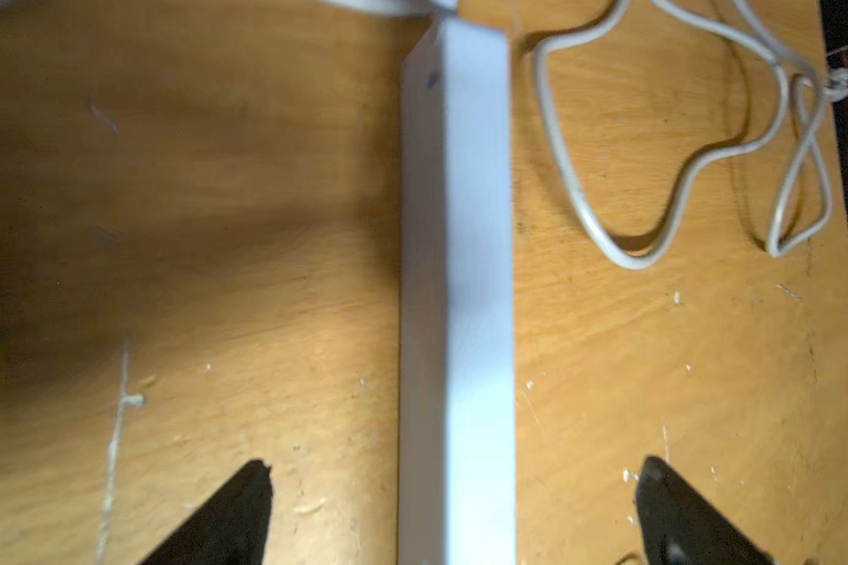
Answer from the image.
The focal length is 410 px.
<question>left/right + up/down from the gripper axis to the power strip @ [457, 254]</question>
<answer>right 0.4 centimetres and up 2.5 centimetres</answer>
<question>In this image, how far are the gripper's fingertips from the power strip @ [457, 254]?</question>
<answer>about 6.1 centimetres</answer>
